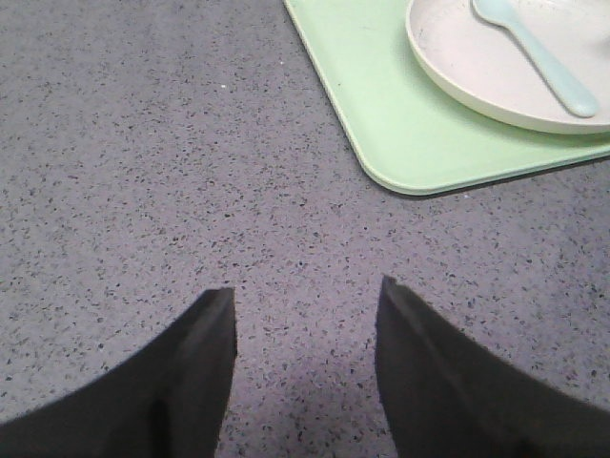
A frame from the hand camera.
What depth does the camera see the point at x=425, y=343 at? Report lengths in millimeters. Digits only. 87
Give me the range from the camera to the point at x=550, y=317. Report lengths in millimeters. Digits only. 241
how far away is the point at x=50, y=127 from the camera in this shot
Report lengths in millimeters. Digits only. 313
is the point at x=401, y=403 further away than 47 mm from cam yes
Estimate the distance between the camera and the point at x=355, y=405. Report lengths in millimeters. Digits only. 211
How much is the distance from the point at x=425, y=343 to the point at x=594, y=417? Report lengths in millimeters. Digits only. 29
Does the point at x=444, y=220 fall at a range of less than 100 mm from the camera? no
